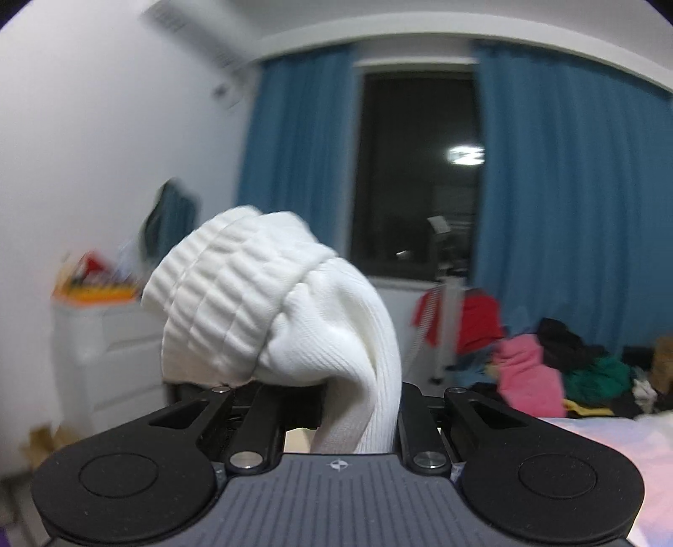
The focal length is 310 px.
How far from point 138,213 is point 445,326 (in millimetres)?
1471

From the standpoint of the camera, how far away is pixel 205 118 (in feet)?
5.123

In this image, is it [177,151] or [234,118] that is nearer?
[177,151]

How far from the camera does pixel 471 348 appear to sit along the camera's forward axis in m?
1.301

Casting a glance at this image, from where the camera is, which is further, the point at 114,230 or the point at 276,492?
the point at 114,230

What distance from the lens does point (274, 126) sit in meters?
1.835

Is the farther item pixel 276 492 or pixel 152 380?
pixel 152 380

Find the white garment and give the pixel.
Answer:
(278, 312)

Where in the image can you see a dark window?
(417, 168)

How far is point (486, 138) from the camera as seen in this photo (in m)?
1.411

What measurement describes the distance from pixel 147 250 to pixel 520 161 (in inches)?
77.91

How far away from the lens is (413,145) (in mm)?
1741

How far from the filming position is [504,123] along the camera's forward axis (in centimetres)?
138.3

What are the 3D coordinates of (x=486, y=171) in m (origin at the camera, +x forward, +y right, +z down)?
(1.427, 0.759, -0.630)

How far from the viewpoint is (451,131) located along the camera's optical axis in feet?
5.365

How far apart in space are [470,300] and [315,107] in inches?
57.14

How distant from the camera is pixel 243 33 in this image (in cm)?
156.9

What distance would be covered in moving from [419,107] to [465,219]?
78.6 cm

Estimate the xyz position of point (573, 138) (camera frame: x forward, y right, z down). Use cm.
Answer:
(124.9, 131.2, -86.5)
